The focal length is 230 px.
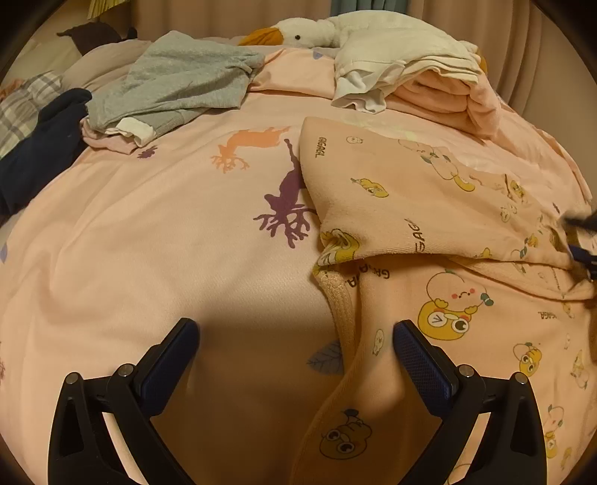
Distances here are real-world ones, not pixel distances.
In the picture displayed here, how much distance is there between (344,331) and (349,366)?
0.016 m

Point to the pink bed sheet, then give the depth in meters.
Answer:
[168, 243], 0.120 meters

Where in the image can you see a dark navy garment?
(40, 149)

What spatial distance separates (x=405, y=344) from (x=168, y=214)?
15.7 centimetres

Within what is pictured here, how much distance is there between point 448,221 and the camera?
125mm

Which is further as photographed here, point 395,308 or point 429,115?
point 429,115

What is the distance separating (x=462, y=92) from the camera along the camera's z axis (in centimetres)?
20.7

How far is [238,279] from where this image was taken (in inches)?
4.33

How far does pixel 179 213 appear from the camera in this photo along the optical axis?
13.4cm

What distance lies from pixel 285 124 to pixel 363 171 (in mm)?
131

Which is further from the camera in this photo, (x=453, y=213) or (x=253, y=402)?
(x=453, y=213)

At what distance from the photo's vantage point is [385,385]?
81 mm

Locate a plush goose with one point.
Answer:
(298, 31)

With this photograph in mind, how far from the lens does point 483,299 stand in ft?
0.326

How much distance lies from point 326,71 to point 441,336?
38.2 cm

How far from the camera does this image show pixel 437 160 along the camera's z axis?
0.169 metres

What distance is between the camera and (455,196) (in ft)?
0.480

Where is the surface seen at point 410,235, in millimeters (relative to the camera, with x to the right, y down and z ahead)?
(54, -8, 102)

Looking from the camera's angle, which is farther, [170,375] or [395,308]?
[395,308]

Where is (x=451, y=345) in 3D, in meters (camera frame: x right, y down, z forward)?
(0.075, 0.046, 0.087)
